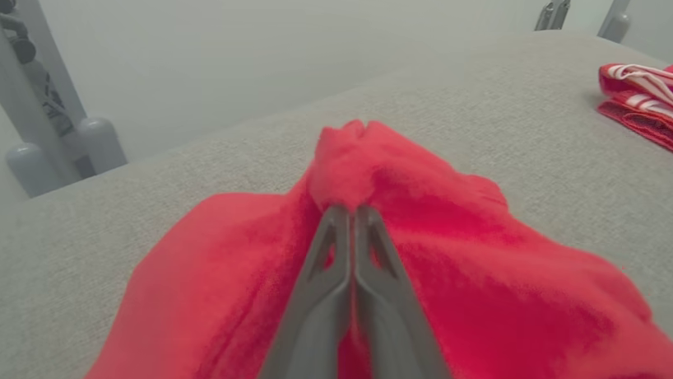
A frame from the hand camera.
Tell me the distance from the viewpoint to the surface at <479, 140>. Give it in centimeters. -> 28.5 cm.
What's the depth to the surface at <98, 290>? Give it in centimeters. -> 19.5 cm.
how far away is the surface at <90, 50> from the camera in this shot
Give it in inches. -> 17.7 in.
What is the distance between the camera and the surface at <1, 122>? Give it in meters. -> 0.437 m.
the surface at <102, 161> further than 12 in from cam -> Yes.
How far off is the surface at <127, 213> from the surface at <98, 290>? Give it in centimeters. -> 5.3 cm.
